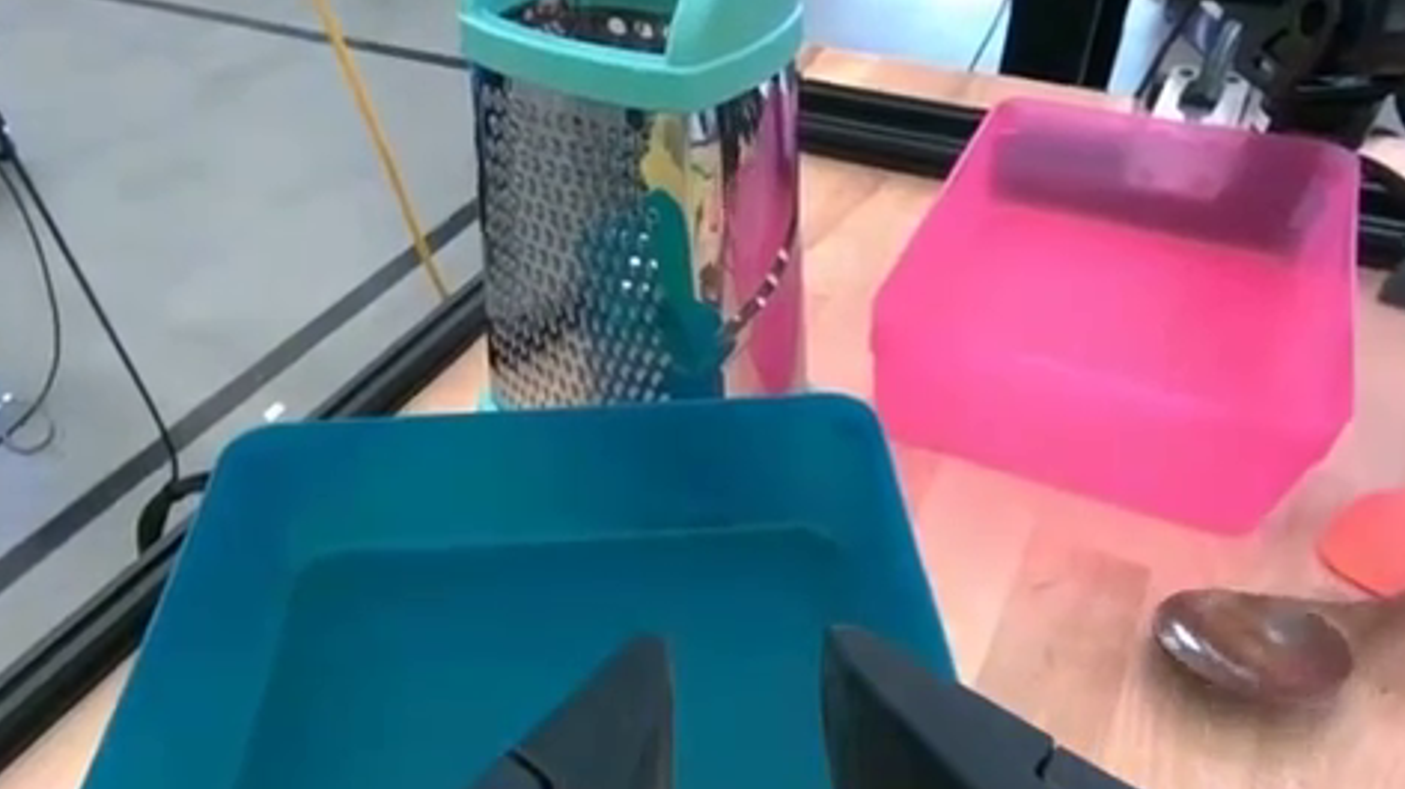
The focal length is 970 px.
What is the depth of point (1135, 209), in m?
0.572
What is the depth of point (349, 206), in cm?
247.5
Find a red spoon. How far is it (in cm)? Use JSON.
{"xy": [1391, 537], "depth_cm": 39.4}
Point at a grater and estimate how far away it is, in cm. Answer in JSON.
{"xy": [629, 55], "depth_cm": 31.4}
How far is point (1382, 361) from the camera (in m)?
0.481
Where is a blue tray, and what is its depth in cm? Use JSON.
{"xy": [433, 558], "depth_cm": 41.3}
